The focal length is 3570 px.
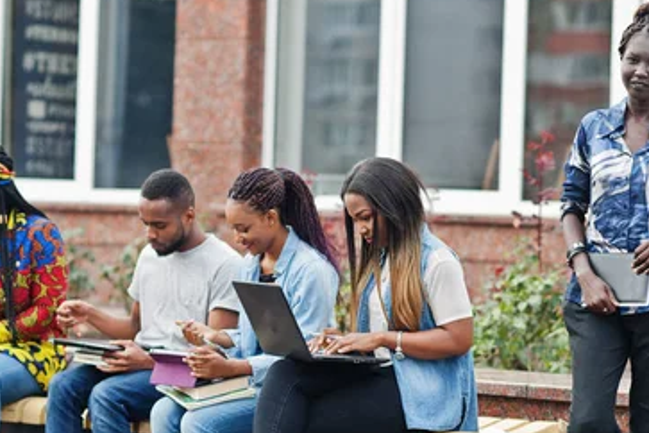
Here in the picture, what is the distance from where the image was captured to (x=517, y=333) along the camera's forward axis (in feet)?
56.9

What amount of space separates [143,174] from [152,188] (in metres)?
11.0

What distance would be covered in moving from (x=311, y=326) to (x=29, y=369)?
2.06 m

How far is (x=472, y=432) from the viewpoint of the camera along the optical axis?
13.3 meters

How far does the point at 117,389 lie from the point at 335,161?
9868 mm

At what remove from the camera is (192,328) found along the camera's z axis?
13.8m

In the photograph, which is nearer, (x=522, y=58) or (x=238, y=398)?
(x=238, y=398)

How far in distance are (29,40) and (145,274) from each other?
1144cm

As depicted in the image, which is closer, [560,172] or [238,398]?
[238,398]

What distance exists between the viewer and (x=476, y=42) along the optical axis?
75.9 feet

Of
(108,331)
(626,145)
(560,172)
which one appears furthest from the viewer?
(560,172)

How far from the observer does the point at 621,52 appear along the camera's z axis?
40.9 feet

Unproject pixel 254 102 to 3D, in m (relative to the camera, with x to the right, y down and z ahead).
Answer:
(-0.46, -0.75, 23.64)

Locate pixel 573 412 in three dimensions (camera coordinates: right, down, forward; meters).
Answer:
(0.86, 0.68, 12.40)

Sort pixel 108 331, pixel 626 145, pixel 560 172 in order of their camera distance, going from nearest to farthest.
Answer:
1. pixel 626 145
2. pixel 108 331
3. pixel 560 172

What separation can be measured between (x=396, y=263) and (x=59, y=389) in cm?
195

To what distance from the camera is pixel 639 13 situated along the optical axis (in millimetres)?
12420

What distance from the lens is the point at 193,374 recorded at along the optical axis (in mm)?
13529

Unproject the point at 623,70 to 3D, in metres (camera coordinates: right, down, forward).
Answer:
(1.04, -0.51, 12.45)

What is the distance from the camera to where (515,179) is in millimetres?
22597

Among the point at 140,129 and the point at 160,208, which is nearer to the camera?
the point at 160,208

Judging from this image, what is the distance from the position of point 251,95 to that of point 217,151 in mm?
431

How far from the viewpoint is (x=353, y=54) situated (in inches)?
944
